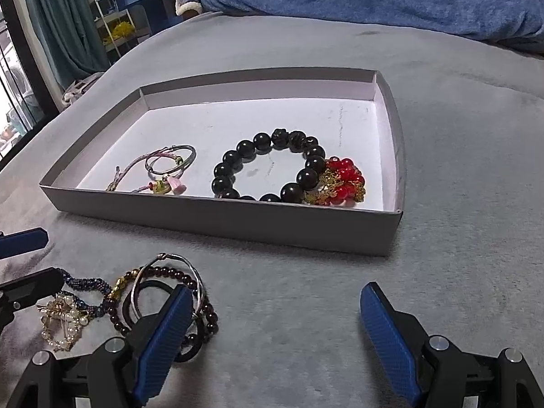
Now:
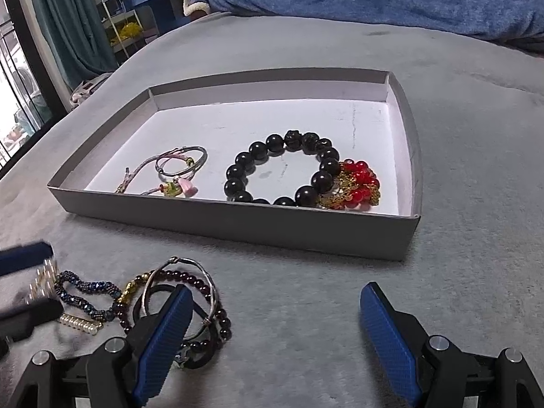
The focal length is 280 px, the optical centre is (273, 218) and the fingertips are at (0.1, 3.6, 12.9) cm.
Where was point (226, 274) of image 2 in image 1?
[213, 269]
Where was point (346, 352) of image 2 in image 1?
[331, 346]
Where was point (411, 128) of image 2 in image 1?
[396, 126]
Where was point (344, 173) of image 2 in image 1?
[329, 170]
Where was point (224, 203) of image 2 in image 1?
[211, 200]
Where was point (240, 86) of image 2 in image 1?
[230, 86]
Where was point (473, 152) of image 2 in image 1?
[460, 150]
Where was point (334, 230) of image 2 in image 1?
[319, 226]
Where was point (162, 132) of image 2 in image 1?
[152, 131]
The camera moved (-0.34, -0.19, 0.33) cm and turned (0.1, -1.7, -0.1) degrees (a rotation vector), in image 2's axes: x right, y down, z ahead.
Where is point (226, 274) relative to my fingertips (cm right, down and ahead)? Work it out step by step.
In image 1: (213, 269)
Lens distortion: small
Corrected for the turn = (213, 269) rotated by (-0.1, 1.7, 0.1) degrees = (222, 269)
Disparity in y = 269 − 274 = -5 px, too small to triangulate
Depth by eye ≈ 15.4 cm
Right of the camera = (x − centre x) × depth ÷ focal length = (226 − 273) × 15.4 ÷ 280 = -2.6 cm
Down from the camera = (y − centre y) × depth ÷ focal length = (274 − 218) × 15.4 ÷ 280 = 3.1 cm
Offset = (right, down, depth) − fingertips = (-2.6, 3.1, 15.4) − (0.1, 3.6, 12.9) = (-2.7, -0.5, 2.5) cm
Between the fingers? no
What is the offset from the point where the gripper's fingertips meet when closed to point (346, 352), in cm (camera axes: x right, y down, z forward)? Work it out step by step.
In image 1: (331, 346)
Lens distortion: too large to triangulate
Depth by eye ≈ 11.5 cm
Right of the camera ≈ 3.3 cm
Down from the camera ≈ 6.2 cm
Offset = (right, down, depth) − fingertips = (3.3, 6.2, 11.5) − (0.1, 3.6, 12.9) = (3.2, 2.6, -1.4) cm
Between the fingers? no
